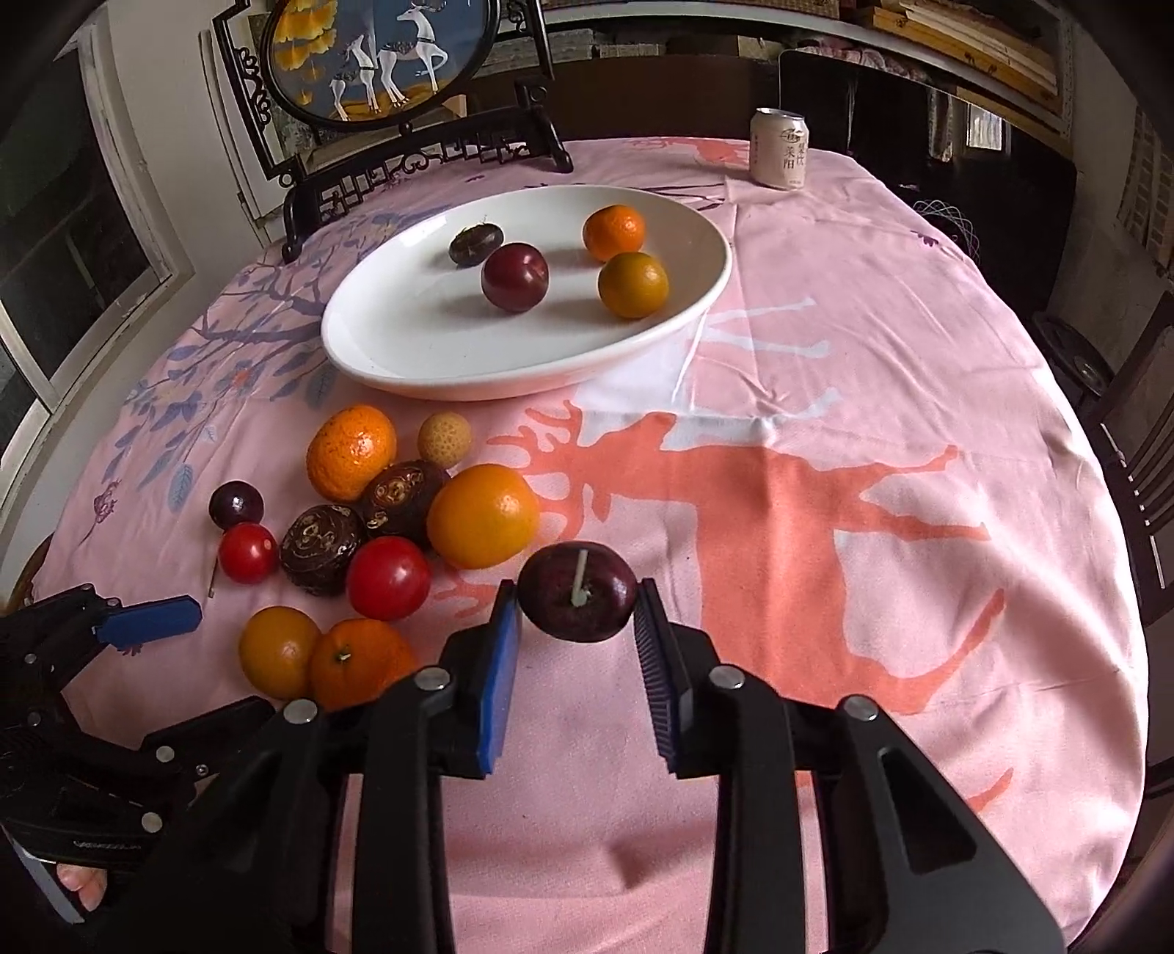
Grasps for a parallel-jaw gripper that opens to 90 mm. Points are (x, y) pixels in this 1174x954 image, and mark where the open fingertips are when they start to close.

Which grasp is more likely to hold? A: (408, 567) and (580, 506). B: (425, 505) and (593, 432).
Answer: A

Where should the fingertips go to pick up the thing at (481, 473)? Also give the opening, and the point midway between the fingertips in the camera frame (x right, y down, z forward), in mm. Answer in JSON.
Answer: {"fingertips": [[401, 569], [582, 492]], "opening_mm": 75, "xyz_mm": [-34, 19, 165]}

